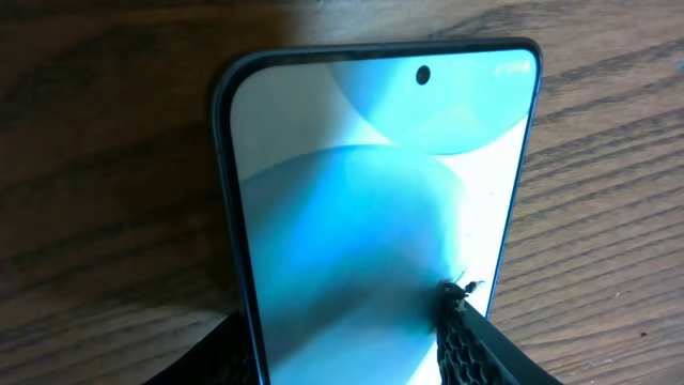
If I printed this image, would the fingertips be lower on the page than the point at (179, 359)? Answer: No.
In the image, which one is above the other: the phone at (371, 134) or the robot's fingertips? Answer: The phone at (371, 134).
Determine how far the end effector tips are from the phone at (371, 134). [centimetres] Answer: Roughly 5 centimetres.
